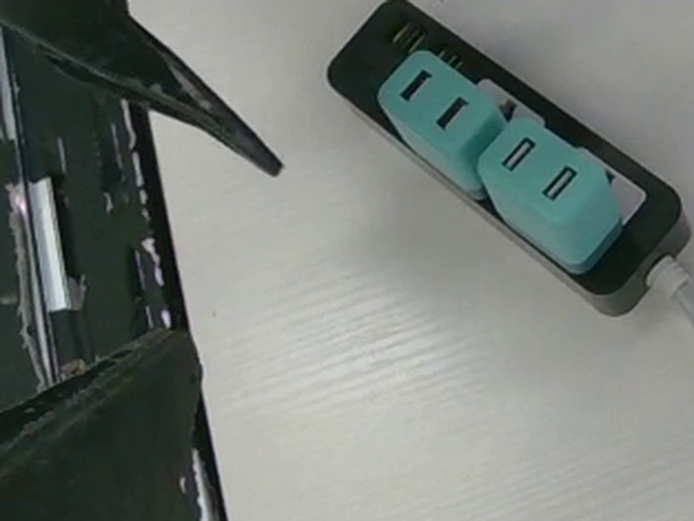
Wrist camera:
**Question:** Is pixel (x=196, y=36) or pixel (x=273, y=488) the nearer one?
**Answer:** pixel (x=273, y=488)

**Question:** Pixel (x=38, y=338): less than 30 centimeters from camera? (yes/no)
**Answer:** No.

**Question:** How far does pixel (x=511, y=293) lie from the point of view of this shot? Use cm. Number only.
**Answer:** 37.5

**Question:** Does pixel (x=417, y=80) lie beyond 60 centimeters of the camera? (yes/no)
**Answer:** No.

